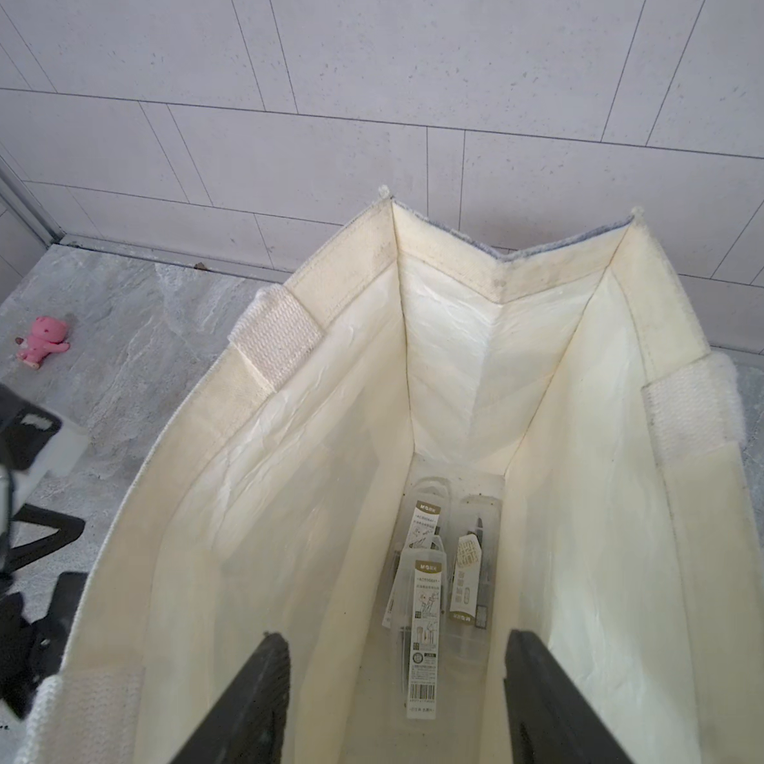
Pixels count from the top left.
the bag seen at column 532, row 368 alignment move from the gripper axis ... right: 8.8 centimeters and down: 2.5 centimeters
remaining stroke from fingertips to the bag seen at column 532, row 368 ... 21.3 centimeters
